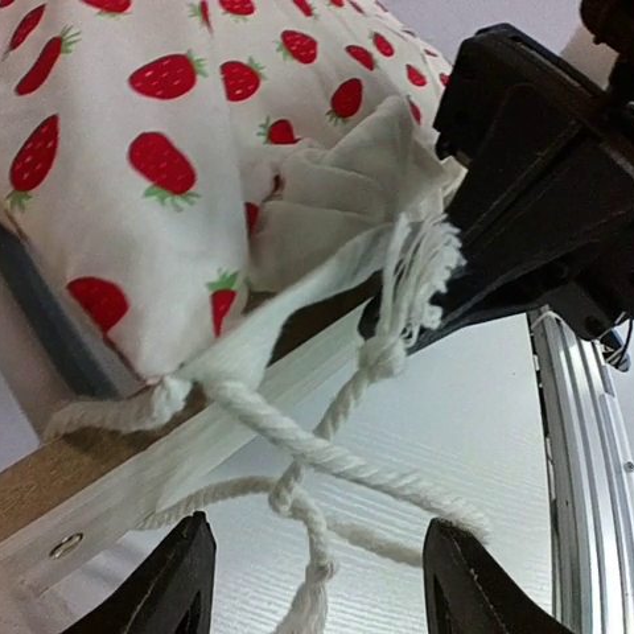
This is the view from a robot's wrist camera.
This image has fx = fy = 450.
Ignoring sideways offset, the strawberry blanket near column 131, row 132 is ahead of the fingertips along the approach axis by 3 cm.
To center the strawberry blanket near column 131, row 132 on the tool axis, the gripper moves 4 cm to the left and 9 cm up.
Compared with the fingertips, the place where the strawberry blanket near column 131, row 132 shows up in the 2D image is higher.
